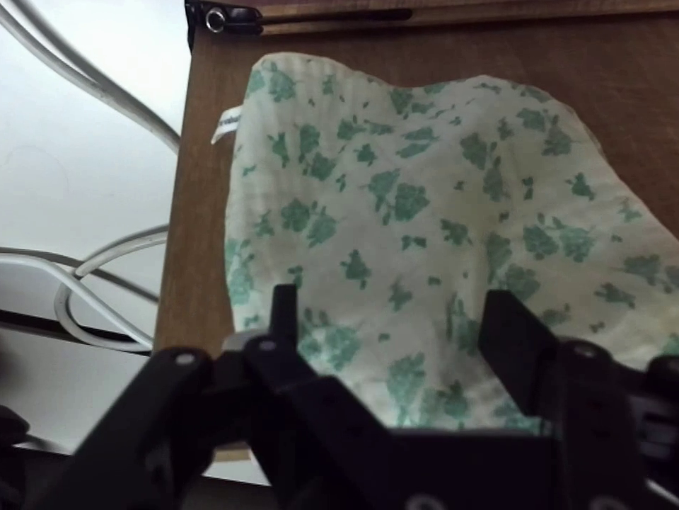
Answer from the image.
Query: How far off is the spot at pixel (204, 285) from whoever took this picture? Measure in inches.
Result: around 7.6 in
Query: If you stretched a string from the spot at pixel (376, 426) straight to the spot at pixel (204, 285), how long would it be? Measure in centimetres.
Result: around 12.0 cm
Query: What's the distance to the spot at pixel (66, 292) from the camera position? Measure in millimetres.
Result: around 404 mm
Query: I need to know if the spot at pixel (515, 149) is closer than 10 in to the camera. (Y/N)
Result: Y
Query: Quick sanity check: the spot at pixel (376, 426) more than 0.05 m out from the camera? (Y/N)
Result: Y
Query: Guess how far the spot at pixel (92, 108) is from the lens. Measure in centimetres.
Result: around 33.9 cm
